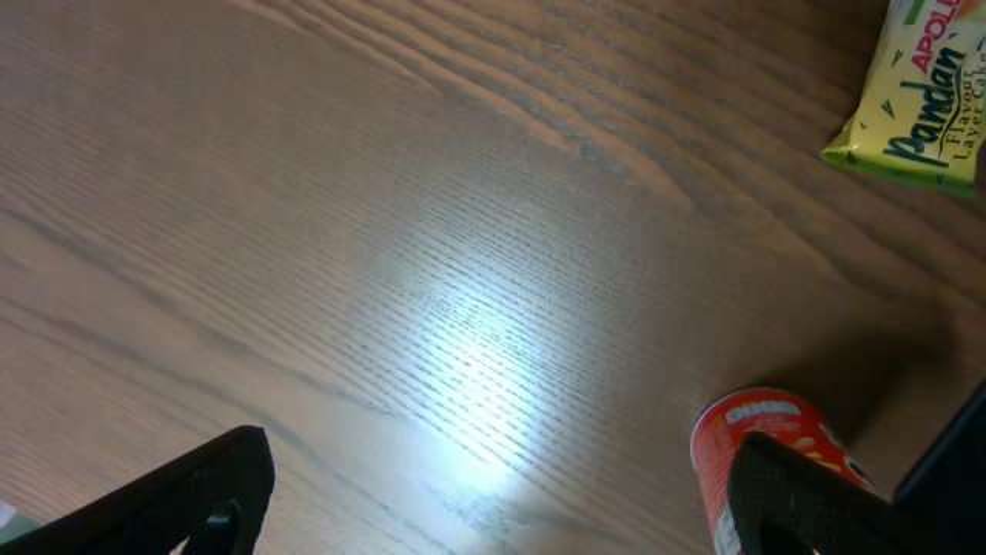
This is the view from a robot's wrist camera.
For the jaws to point directly at the yellow snack packet @ 909,139, the camera frame direction is up.
To line up with the yellow snack packet @ 909,139, the gripper must shift right.
The estimated depth of the yellow snack packet @ 909,139 from the camera is 19.2 cm.
Lining my fingers up with the can @ 761,409 takes a sideways move of 12.3 cm right.
The forward offset of the can @ 761,409 from the gripper's fingertips along the gripper's axis is 10.9 cm.
